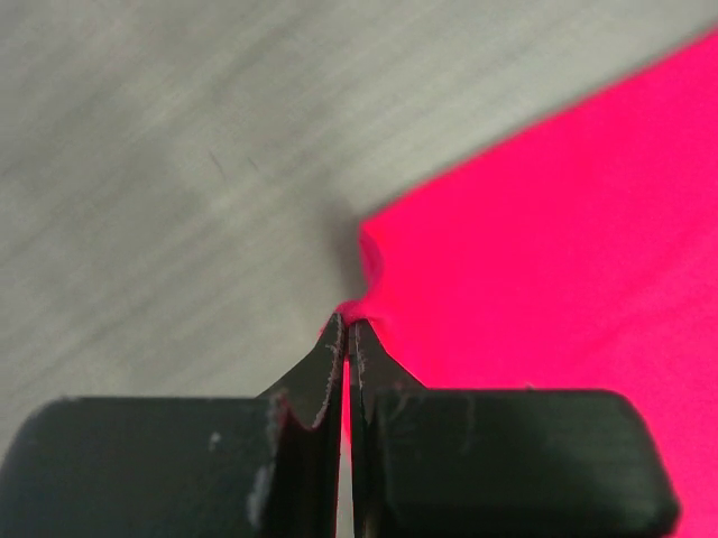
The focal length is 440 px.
more remote of the spot at x=54, y=328 and the spot at x=637, y=216	spot at x=54, y=328
proximity winner the spot at x=697, y=418 vs the spot at x=272, y=147	spot at x=272, y=147
the spot at x=106, y=117 observed depth (metres)	0.18
the spot at x=198, y=45 distance to camera (metres)	0.17
